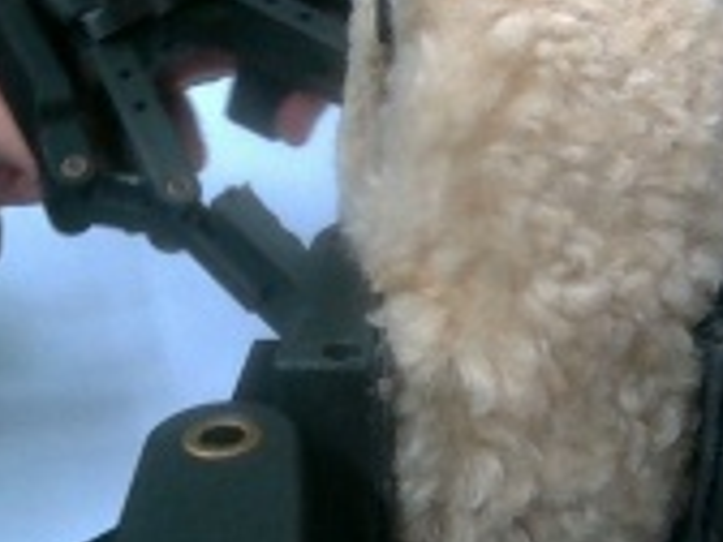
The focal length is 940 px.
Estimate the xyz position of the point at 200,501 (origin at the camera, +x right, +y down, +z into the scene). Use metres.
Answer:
(-0.011, 0.016, 0.065)

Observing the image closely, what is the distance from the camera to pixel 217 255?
0.692 ft

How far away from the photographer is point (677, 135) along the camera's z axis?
0.258 feet

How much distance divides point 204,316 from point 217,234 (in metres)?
0.229

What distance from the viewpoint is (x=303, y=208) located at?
1.559 feet

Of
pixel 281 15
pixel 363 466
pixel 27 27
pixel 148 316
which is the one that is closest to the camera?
pixel 363 466

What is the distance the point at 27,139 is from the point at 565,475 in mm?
172

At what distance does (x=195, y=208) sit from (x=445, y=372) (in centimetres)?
13.8

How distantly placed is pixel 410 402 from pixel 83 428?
34.0 centimetres

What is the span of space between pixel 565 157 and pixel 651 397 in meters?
0.023

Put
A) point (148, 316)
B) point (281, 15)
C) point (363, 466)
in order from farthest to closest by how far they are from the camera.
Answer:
point (148, 316) → point (281, 15) → point (363, 466)

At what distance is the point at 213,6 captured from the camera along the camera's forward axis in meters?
0.249

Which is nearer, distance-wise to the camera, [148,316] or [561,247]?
[561,247]

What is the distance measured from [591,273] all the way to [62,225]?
0.531 ft

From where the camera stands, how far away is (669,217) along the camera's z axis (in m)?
0.080

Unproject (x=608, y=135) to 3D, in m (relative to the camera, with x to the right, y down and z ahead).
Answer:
(0.021, -0.012, 0.078)

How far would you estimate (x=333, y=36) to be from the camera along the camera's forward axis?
247 mm

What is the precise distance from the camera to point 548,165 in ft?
0.257

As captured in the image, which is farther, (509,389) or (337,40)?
(337,40)

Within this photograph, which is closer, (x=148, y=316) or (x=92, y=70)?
(x=92, y=70)

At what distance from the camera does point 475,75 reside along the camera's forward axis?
7.8 cm

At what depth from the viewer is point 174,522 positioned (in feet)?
0.206

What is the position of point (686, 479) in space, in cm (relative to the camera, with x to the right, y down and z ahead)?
(3.0, 1.9, 8.6)
